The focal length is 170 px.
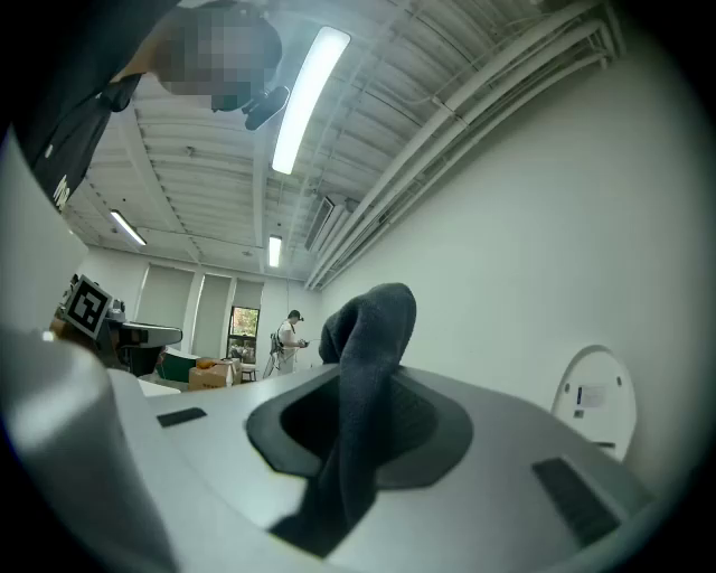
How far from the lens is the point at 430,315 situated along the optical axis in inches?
52.02

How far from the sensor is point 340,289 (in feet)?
10.509

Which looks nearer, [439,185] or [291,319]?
[439,185]

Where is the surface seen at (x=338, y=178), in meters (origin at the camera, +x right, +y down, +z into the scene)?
(-0.271, -1.157, 1.706)

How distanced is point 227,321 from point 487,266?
15.353 feet

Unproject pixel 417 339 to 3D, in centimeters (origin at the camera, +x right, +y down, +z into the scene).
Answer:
(47.9, 50.3, 138.4)

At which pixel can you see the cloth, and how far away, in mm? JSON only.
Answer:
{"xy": [364, 370], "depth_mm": 86}

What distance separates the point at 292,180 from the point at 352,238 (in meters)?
1.045

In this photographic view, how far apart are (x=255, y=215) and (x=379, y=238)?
167.7 centimetres

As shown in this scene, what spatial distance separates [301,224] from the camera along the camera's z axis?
2.417m

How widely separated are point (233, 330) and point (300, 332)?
162.9cm

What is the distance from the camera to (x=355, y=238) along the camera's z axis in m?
2.279

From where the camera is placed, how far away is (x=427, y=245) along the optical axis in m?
1.453

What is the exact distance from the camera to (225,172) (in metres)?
1.421

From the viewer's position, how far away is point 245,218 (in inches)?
85.95

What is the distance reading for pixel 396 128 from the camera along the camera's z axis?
3.821ft

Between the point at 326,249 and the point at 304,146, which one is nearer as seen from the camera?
the point at 304,146

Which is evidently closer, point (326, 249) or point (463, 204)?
point (463, 204)
